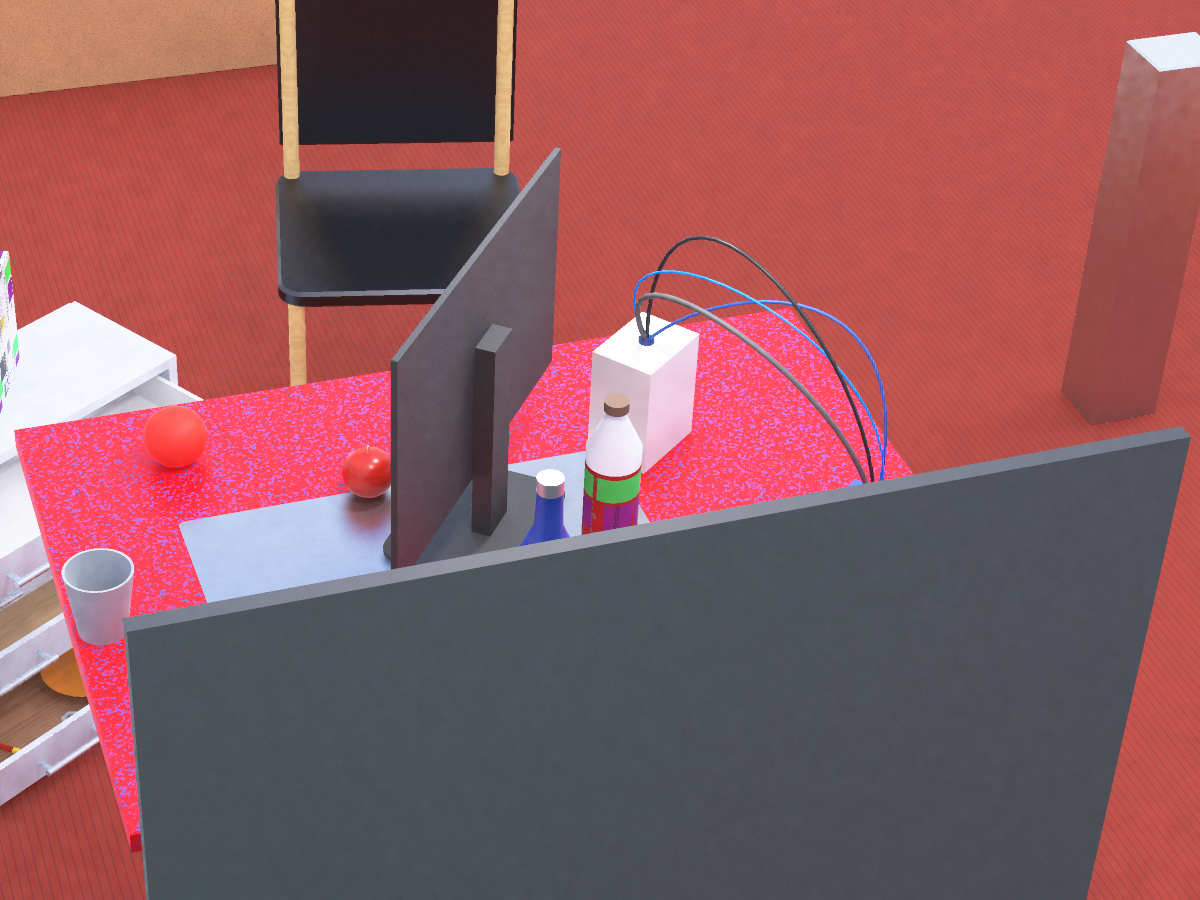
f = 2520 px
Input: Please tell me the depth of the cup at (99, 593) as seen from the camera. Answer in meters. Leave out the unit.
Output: 2.84
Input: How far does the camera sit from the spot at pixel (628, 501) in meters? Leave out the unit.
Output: 3.02
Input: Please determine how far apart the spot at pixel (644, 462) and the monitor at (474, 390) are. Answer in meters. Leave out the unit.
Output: 0.33
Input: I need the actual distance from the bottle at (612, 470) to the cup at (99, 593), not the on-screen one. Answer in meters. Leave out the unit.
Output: 0.61
